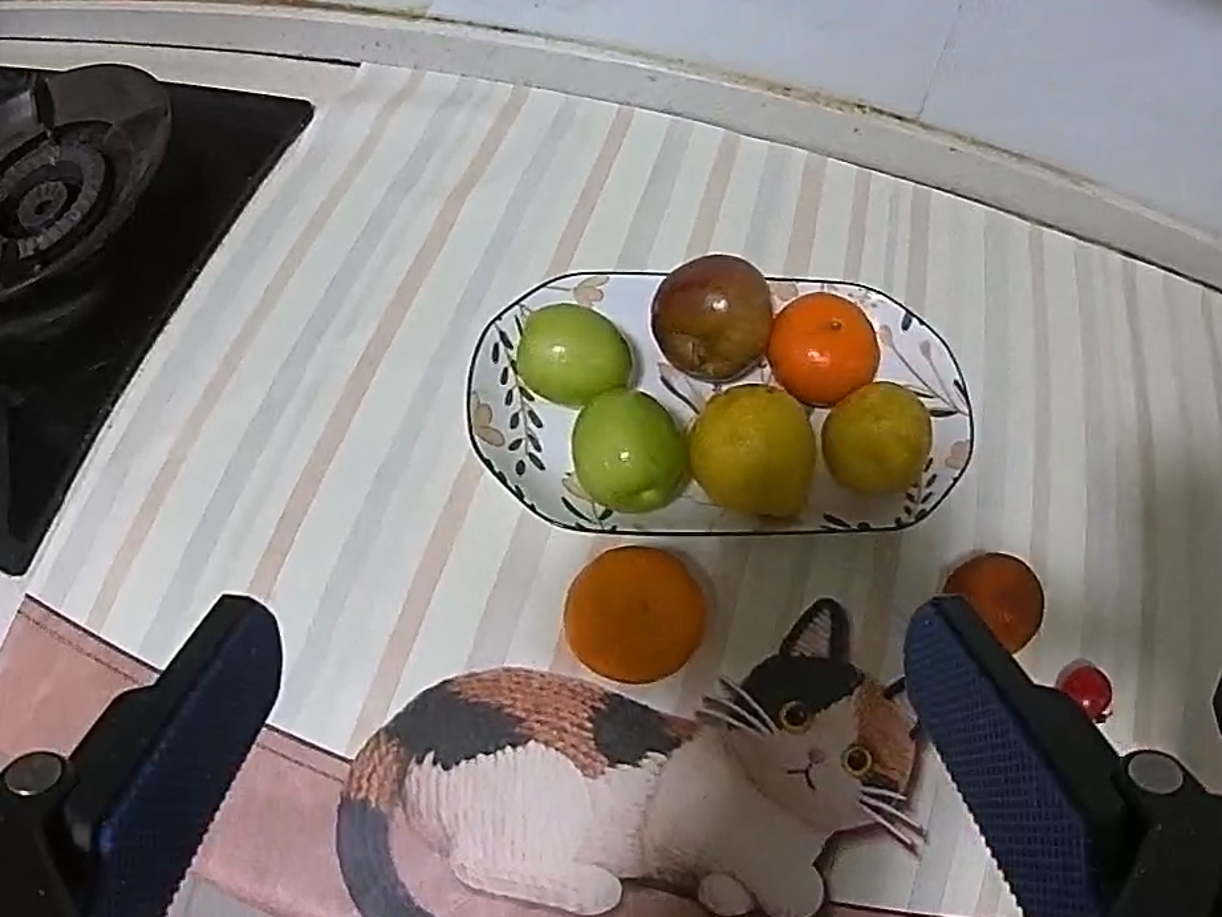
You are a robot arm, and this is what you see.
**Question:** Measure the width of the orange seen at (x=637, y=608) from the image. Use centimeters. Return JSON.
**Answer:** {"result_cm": 6.3}

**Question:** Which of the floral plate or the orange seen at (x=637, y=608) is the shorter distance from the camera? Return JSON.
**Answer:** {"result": "orange"}

